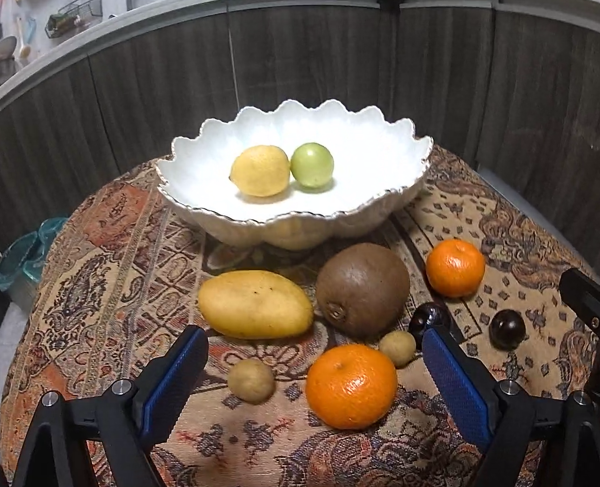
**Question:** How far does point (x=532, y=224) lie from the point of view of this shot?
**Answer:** The depth is 244mm.

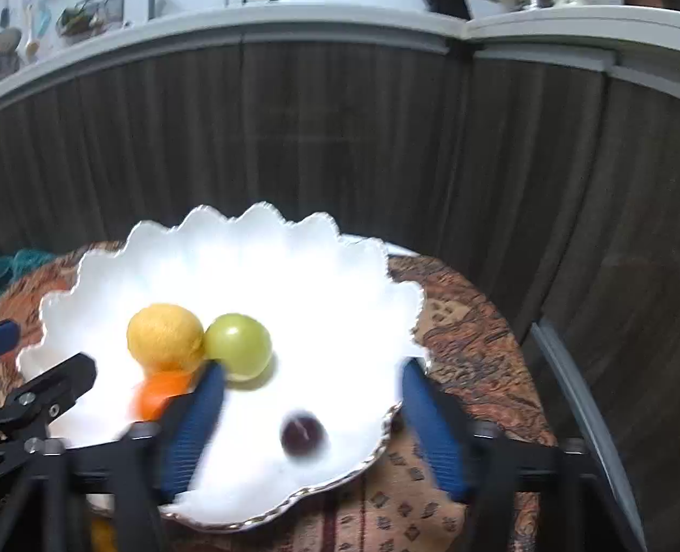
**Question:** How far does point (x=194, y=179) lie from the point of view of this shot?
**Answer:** The depth is 646mm.

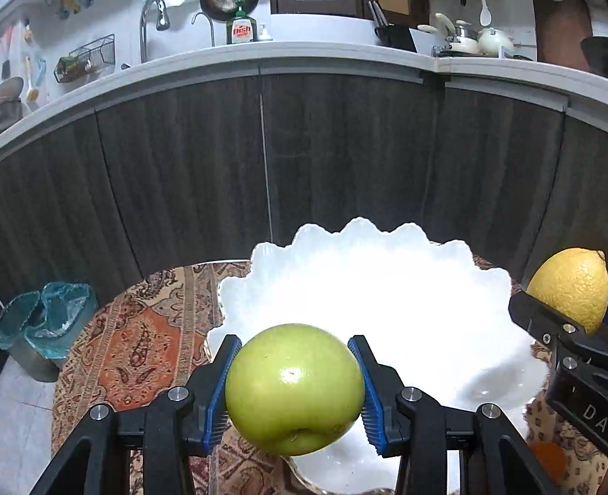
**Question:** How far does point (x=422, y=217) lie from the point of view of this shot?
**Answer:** The depth is 767mm.

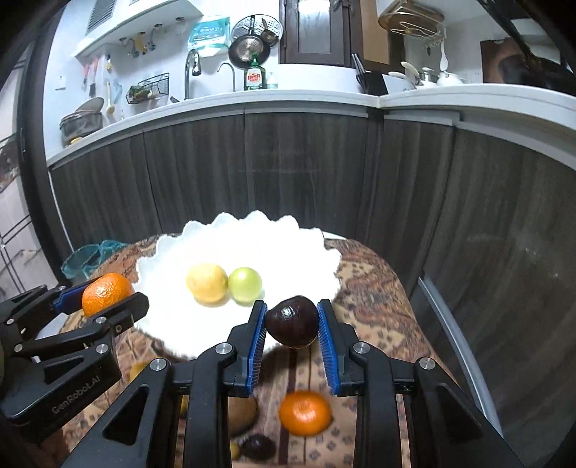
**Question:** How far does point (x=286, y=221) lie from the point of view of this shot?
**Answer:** The depth is 370mm.

